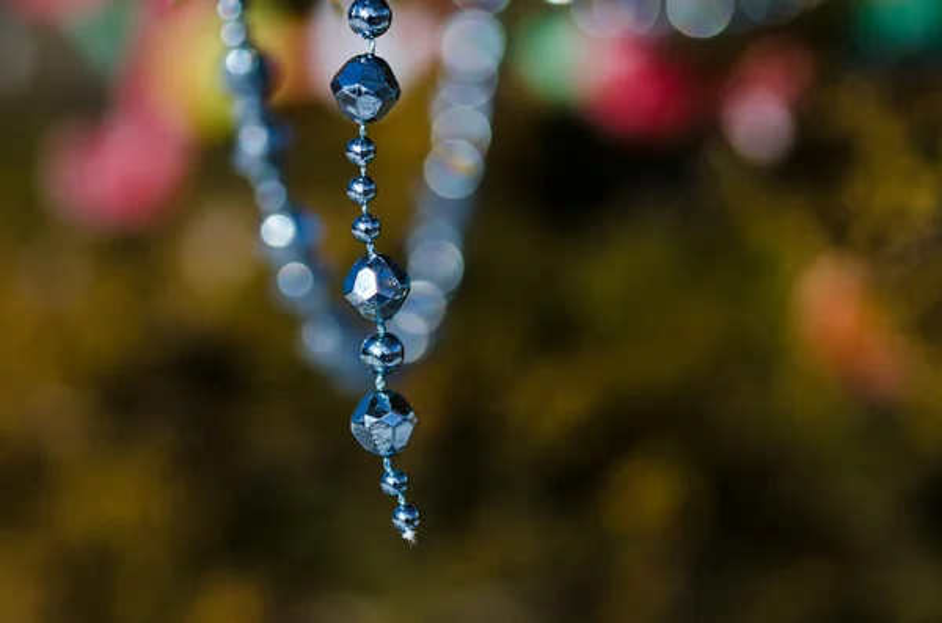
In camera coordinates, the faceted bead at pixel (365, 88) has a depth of 11.3in.
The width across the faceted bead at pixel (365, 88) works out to 0.5in.
